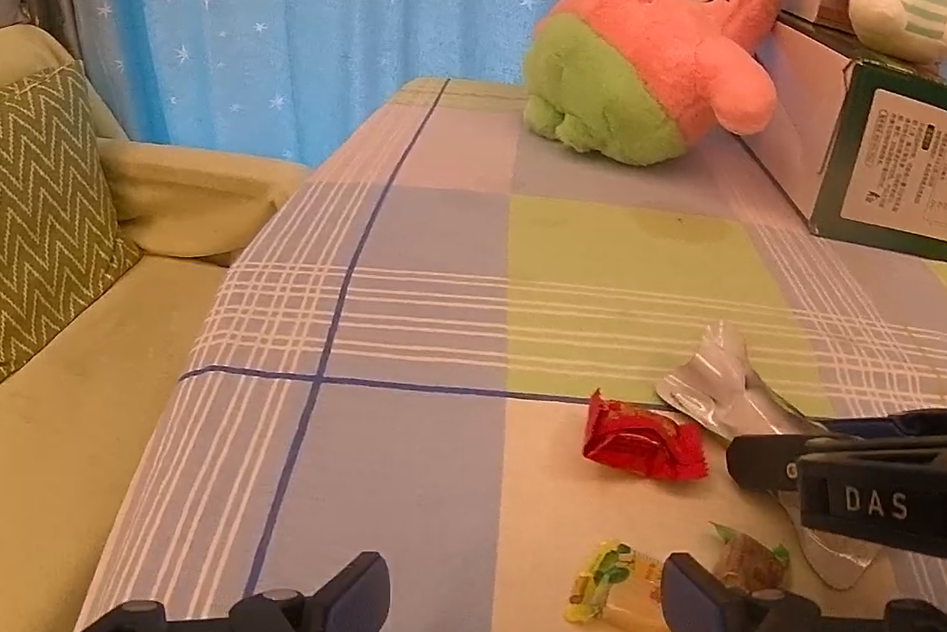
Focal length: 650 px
Is the width of the red candy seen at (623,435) too great for fingers that open to 0.04 m?
No
i need to know: does the red candy go farther from the camera or closer to the camera when it's moved to the green box seen at (892,158)?
Farther
vertically in the picture, does the green box seen at (892,158) go down or up to reach the red candy?
Down
left or right: which way does the green box seen at (892,158) go to reach the red candy?
Left
